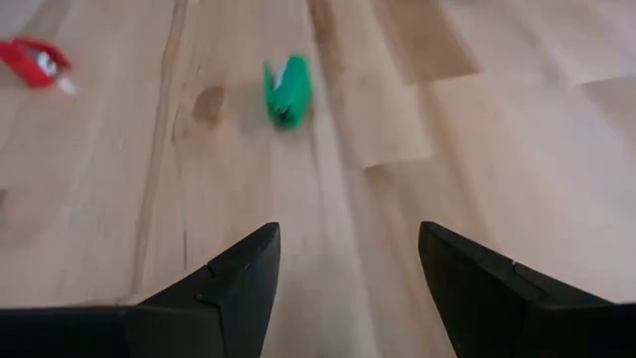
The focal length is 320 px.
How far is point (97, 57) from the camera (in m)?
0.225
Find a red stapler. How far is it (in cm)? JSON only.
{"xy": [36, 58], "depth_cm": 20.3}
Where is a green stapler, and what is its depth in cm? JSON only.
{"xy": [287, 89], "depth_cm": 16.5}
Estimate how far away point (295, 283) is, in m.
0.130
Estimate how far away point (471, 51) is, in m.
0.199
